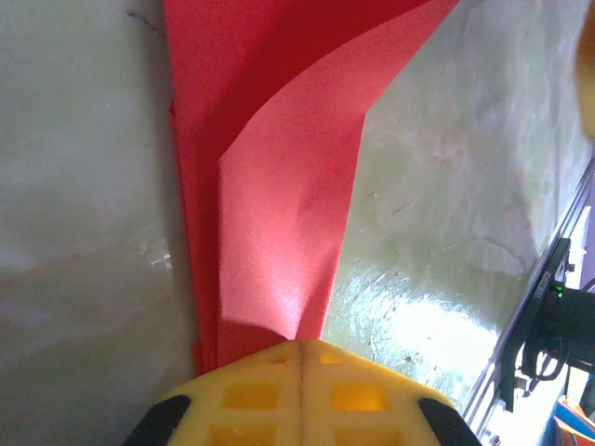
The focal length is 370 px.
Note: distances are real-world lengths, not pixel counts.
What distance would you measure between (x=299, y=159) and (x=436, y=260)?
4.00 inches

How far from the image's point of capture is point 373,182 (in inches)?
4.40

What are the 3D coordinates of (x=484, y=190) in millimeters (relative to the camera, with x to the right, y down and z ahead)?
(98, -17, 189)

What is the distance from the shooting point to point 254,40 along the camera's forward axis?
0.218 ft

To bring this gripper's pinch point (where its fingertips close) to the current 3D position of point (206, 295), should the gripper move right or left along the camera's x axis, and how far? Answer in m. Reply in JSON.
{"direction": "left", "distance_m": 0.019}

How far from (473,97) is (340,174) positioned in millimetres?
104

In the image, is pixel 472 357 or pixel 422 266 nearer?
pixel 422 266

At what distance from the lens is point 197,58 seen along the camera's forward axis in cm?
6.1

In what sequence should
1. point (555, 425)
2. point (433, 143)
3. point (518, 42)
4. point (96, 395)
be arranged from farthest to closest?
point (555, 425) > point (518, 42) > point (433, 143) > point (96, 395)

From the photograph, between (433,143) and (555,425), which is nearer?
(433,143)

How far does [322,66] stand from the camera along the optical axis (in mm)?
77

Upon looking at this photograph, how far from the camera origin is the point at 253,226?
0.073 m

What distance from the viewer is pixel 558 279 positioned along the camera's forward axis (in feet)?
1.208

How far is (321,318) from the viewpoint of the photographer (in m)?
0.097

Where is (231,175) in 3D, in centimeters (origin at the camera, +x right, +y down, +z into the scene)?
(-1.2, -0.9, 6.8)

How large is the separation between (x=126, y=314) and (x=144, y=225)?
0.016 meters

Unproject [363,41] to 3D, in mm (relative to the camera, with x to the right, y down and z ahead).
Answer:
(15, -41, 81)

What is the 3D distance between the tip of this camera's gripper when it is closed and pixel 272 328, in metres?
0.015

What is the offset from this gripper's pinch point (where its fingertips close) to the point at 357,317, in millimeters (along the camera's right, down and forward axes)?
(18, 1, 22)

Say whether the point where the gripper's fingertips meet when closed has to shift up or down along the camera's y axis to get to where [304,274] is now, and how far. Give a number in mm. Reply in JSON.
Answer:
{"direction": "up", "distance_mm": 17}

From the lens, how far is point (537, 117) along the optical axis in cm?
24.7

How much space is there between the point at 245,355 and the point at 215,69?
58mm

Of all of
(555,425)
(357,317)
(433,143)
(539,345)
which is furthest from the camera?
(555,425)

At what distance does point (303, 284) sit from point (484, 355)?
8.41 inches

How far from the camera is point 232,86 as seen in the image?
6.5 centimetres

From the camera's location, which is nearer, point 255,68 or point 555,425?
point 255,68

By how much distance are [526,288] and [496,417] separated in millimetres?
111
